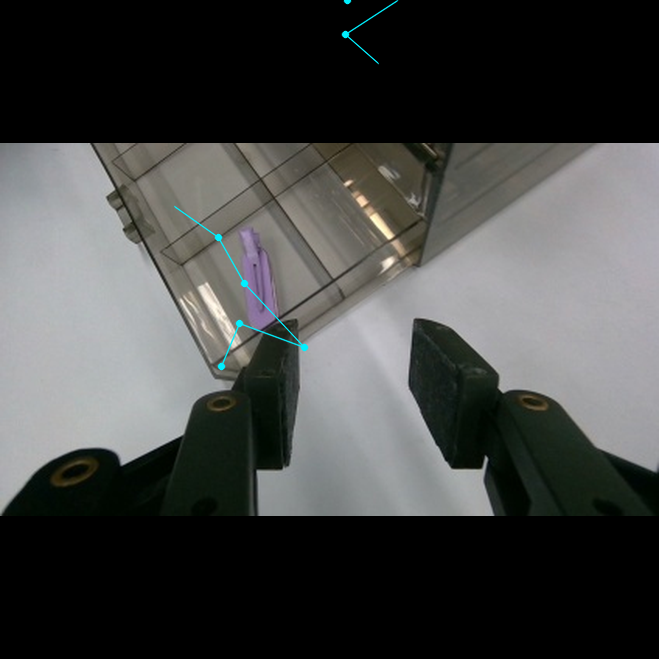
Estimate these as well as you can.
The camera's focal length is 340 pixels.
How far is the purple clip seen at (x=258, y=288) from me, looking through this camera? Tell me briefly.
About 172 mm from the camera.
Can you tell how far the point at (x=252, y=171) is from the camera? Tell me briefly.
Depth: 193 mm.
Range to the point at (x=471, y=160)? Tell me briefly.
Approximately 103 mm.
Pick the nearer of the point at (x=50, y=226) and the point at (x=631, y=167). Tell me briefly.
Pretty sure it's the point at (x=631, y=167).
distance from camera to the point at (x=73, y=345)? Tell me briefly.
Maybe 187 mm.
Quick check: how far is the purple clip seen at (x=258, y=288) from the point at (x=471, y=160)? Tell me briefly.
approx 110 mm
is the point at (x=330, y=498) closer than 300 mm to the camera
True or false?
True
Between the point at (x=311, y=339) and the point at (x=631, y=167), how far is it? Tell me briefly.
Straight line: 174 mm.
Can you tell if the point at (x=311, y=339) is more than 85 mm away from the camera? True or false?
True
